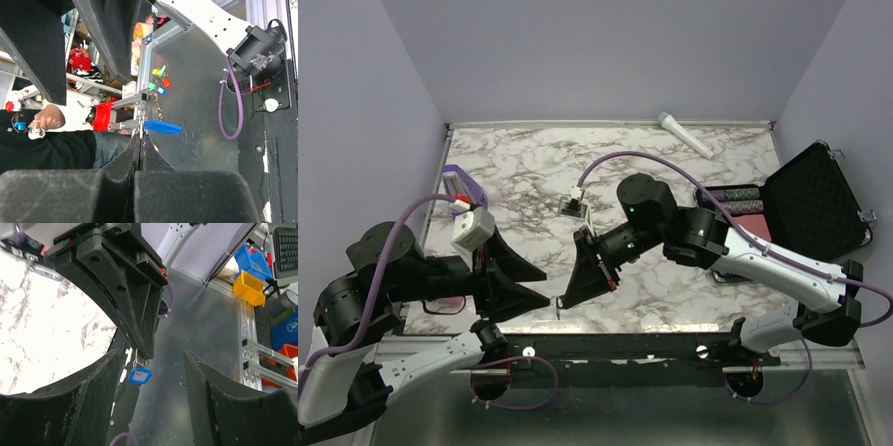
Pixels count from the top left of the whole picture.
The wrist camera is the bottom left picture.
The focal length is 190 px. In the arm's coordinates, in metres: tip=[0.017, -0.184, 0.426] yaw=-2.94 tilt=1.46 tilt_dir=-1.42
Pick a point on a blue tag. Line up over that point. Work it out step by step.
Blue tag: at (139, 376)
Going straight down, the gripper lands at: (92, 423)
Error right in the picture ≈ 0.012 m
Error up in the picture ≈ 0.008 m
Picture right, in the arm's axes = (cos(yaw), sin(yaw)) = (cos(-2.94), sin(-2.94)) = (-0.980, -0.200)
Picture up, in the arm's axes = (-sin(yaw), cos(yaw)) = (0.200, -0.980)
Move = error right × picture right + error up × picture up = 0.012 × (-0.980, -0.200) + 0.008 × (0.200, -0.980) = (-0.010, -0.010) m
Goal = tip + move = (0.017, -0.184) + (-0.010, -0.010) = (0.007, -0.194) m
Length of the move = √((-0.010)² + (-0.010)²) = 0.014 m
Already lined up (within 0.02 m)? 0.014 < 0.02, so yes
